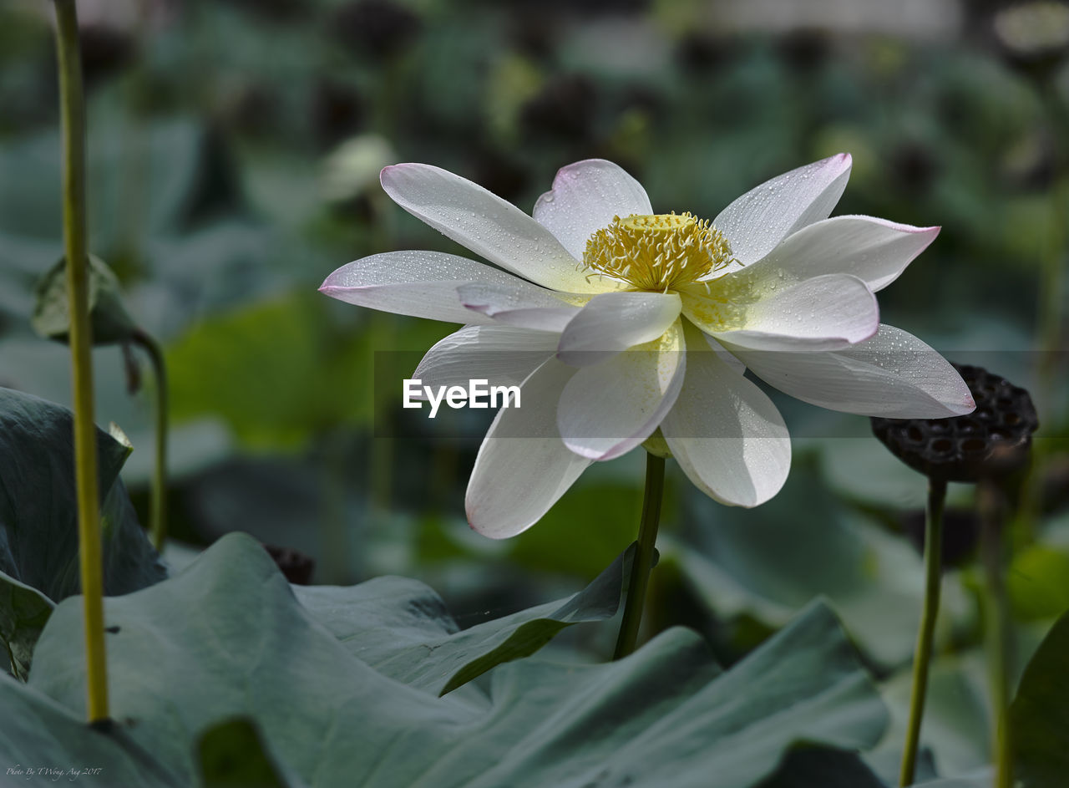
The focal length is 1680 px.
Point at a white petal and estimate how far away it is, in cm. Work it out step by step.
Location: (868, 377)
Opposite edges: (725, 344), (966, 387)
Size in the image = √((966 - 725)² + (387 - 344)²) = 245 px
Real size ≈ 8.5 cm
Depth = focal length × real size / size in the image = 1680 × 8.5 / 245 = 58.3 cm
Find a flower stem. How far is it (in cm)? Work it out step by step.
Location: (926, 627)
Opposite edges: (907, 785), (941, 479)
Size in the image = √((941 - 907)² + (785 - 479)²) = 308 px
Real size ≈ 11.8 cm
Depth = focal length × real size / size in the image = 1680 × 11.8 / 308 = 64.4 cm
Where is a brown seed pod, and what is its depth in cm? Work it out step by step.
Location: (968, 433)
Opposite edges: (890, 452), (1036, 416)
Size in the image = √((1036 - 890)² + (452 - 416)²) = 150 px
Real size ≈ 5.6 cm
Depth = focal length × real size / size in the image = 1680 × 5.6 / 150 = 62.7 cm
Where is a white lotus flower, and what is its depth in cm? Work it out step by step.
Location: (663, 325)
Opposite edges: (321, 287), (957, 373)
Size in the image = √((957 - 321)² + (373 - 287)²) = 642 px
Real size ≈ 22.8 cm
Depth = focal length × real size / size in the image = 1680 × 22.8 / 642 = 59.7 cm
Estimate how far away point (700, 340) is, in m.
0.613
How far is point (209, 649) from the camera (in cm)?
55.9
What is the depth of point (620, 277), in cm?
63.8
